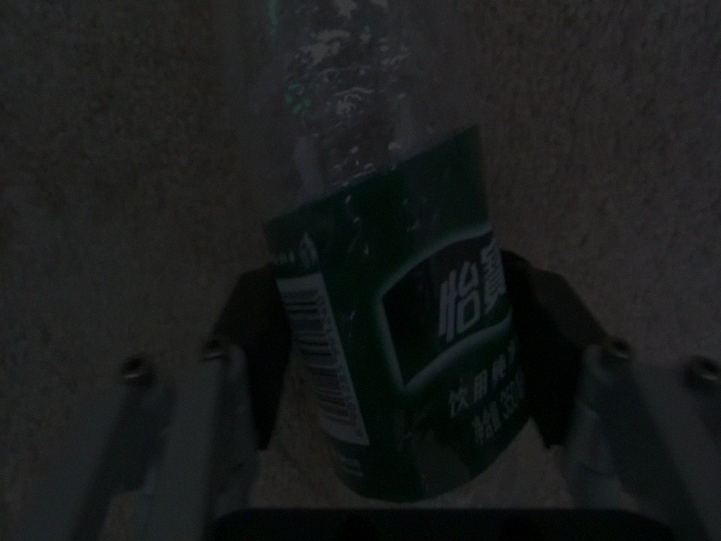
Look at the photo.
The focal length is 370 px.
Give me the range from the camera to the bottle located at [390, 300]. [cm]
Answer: ~8.3 centimetres
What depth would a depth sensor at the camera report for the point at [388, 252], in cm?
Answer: ~8.2 centimetres
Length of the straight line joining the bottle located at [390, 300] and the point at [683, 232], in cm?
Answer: ~14.1 centimetres
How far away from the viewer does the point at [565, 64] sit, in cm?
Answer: ~13.3 centimetres
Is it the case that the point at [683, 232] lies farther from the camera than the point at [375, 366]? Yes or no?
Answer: Yes
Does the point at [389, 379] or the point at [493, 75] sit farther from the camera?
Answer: The point at [493, 75]
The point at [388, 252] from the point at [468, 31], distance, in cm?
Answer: ~8.2 centimetres
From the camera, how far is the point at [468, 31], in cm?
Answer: ~12.8 centimetres
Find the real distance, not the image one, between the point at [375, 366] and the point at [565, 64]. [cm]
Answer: ~11.3 centimetres
